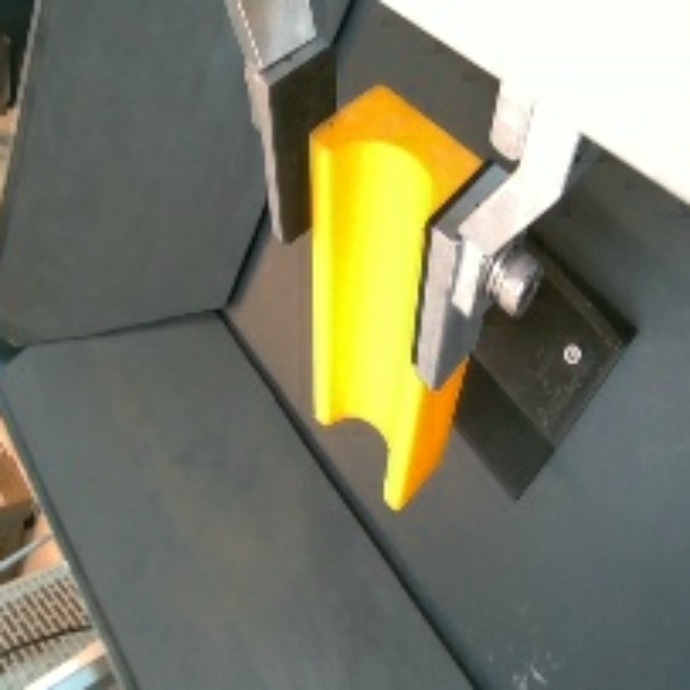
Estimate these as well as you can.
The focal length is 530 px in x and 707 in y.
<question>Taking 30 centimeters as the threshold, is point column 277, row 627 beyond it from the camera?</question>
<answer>yes</answer>
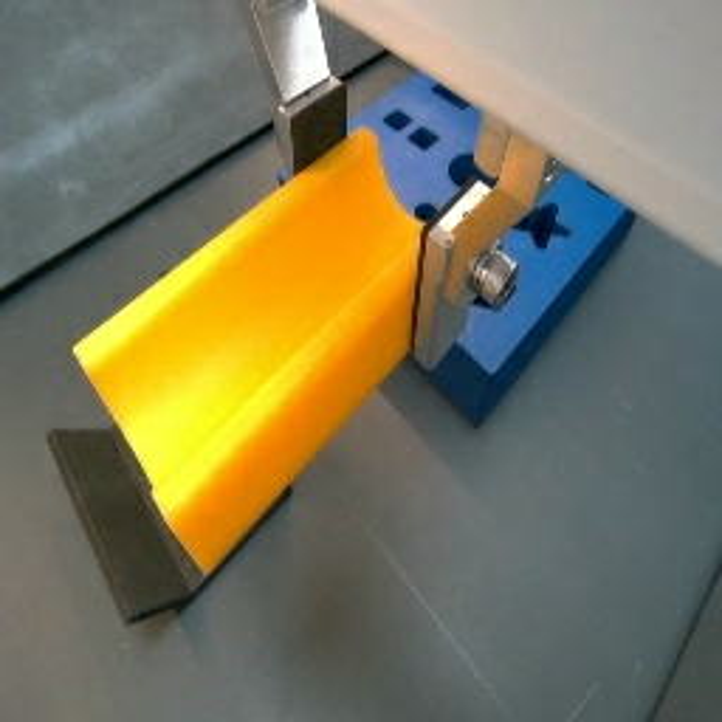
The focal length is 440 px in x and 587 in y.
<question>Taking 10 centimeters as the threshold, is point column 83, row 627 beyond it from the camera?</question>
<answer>yes</answer>
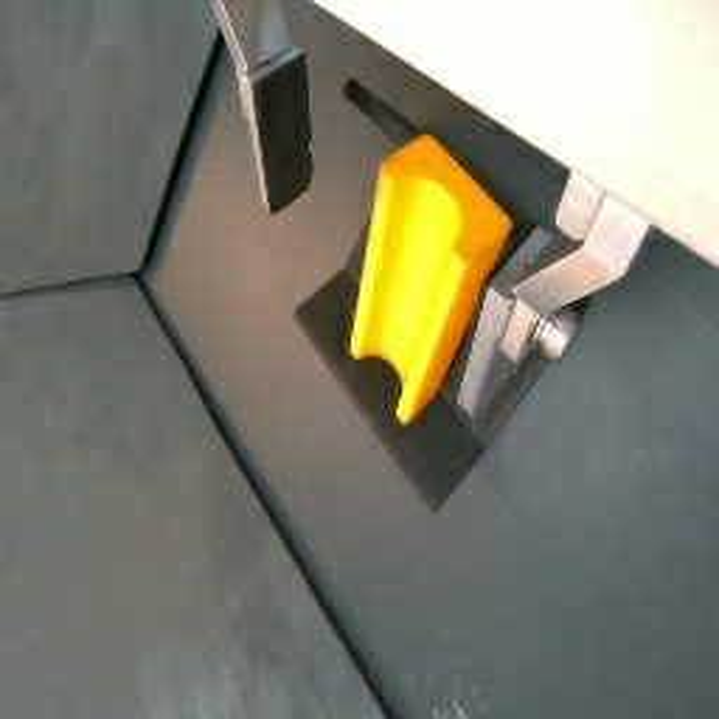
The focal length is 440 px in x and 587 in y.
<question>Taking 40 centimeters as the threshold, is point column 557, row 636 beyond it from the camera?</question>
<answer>no</answer>
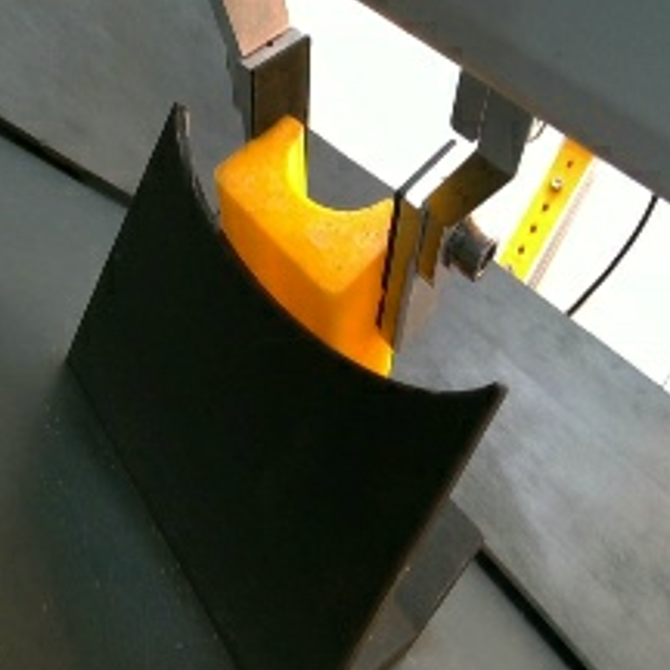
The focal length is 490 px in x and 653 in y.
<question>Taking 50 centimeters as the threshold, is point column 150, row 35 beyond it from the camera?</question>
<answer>no</answer>
